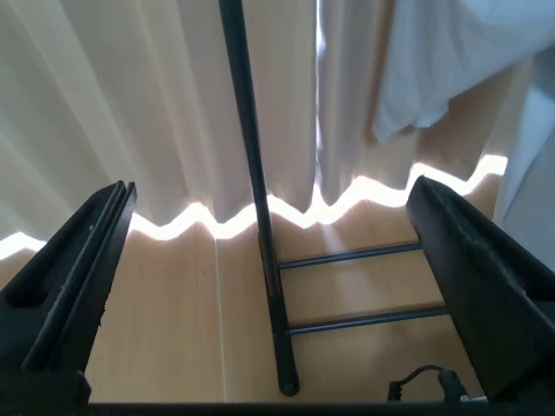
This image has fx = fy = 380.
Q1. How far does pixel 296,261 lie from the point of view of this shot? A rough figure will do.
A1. 91 cm

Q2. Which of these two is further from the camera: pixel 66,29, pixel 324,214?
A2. pixel 324,214

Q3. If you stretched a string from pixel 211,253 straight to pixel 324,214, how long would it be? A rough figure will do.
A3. 30 cm

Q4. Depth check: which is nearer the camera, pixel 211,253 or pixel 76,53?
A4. pixel 76,53

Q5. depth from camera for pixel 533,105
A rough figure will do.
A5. 52 cm

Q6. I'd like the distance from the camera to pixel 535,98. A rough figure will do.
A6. 52 cm

